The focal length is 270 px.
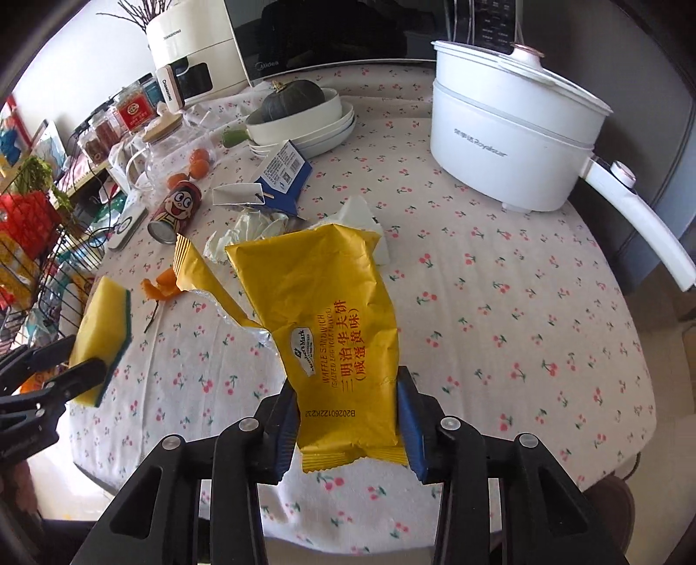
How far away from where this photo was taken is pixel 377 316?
4.45 inches

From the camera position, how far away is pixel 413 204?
0.279m

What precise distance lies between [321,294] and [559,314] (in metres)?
0.227

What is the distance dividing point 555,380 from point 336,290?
197mm

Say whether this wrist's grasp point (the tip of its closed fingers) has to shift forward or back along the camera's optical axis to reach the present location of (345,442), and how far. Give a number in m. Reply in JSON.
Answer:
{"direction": "back", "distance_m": 0.027}

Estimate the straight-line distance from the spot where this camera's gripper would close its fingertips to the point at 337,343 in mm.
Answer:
29

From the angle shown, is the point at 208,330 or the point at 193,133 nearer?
the point at 208,330

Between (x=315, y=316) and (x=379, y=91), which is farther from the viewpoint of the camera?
(x=379, y=91)

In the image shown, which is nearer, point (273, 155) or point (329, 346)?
point (329, 346)

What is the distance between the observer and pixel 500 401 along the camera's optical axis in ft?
0.553

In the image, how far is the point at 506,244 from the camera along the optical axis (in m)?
0.244

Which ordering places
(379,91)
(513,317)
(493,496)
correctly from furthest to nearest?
(379,91) → (513,317) → (493,496)

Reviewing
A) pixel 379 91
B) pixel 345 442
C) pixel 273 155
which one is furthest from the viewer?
pixel 379 91

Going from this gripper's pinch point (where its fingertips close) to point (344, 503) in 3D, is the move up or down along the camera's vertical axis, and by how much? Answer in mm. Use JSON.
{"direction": "down", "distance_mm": 96}

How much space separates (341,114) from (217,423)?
413 millimetres

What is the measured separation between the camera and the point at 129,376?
0.219 m

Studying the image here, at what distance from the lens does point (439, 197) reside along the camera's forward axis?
284 mm

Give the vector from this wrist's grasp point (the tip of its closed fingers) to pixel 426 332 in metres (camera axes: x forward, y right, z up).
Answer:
(0.075, 0.059, 0.016)

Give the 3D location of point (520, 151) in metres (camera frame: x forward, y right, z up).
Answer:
(0.197, 0.173, 0.156)

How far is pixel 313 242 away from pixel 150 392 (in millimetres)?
240

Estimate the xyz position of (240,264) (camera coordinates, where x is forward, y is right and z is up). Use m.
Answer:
(0.106, -0.046, 0.017)

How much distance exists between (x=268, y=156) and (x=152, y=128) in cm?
28.3

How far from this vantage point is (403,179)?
0.304 meters

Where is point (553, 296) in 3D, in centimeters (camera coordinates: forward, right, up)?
(20.8, 20.1, 0.9)

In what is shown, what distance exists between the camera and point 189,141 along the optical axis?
397mm

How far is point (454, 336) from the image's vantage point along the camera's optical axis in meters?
0.199

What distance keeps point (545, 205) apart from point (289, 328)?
0.322m
